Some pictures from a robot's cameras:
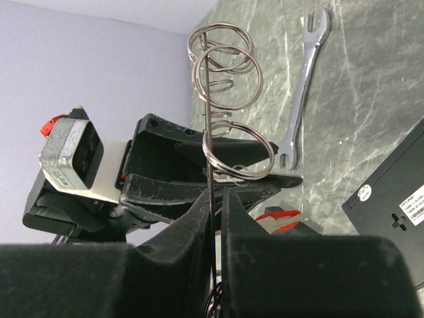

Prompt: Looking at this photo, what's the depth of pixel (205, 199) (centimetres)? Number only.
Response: 12.2

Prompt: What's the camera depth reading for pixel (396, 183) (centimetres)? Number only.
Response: 25.1

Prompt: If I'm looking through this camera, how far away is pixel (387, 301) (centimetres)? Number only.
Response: 2.8

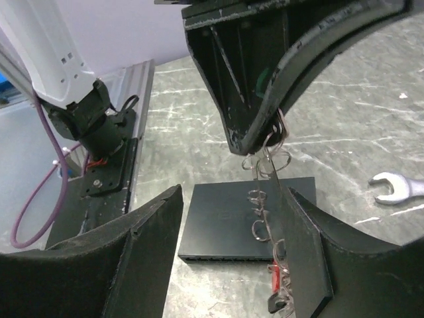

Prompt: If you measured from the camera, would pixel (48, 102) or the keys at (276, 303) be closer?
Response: keys at (276, 303)

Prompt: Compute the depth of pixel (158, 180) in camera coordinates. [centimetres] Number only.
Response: 45.9

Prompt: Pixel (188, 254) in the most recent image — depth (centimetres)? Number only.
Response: 33.2

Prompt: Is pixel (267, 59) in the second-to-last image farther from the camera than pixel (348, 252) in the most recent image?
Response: Yes

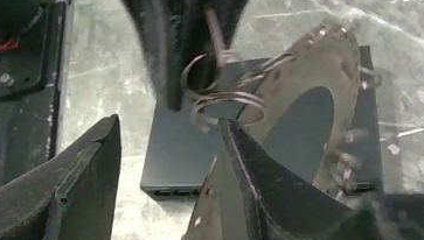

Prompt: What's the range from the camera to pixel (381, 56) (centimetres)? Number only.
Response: 37.3

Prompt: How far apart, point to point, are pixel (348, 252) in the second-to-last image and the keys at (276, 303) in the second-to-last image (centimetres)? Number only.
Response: 26.4

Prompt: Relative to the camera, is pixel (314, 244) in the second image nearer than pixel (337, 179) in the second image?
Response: Yes

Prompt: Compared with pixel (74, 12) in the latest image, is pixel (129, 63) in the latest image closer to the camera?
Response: Yes

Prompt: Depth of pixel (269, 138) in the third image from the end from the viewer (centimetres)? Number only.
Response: 48.0

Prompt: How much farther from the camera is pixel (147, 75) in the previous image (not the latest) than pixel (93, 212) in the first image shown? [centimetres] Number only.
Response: 39.6

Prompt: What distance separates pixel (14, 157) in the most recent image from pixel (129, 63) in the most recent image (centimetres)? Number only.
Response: 13.1

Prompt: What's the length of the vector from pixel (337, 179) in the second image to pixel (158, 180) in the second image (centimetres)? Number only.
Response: 26.6

